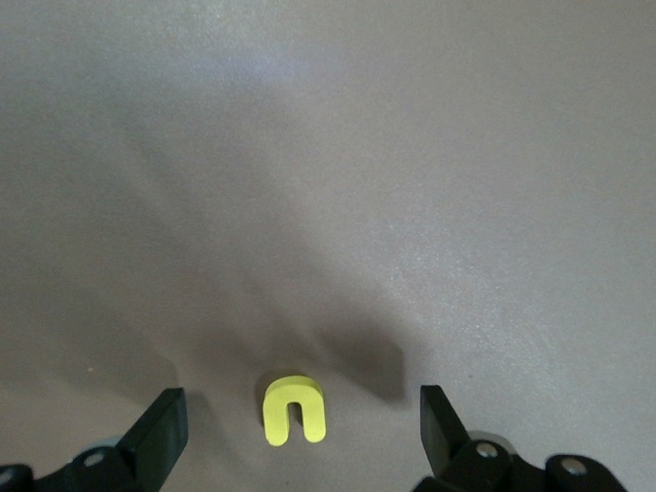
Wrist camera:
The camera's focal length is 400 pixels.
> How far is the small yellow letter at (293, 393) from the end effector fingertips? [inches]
0.6 in
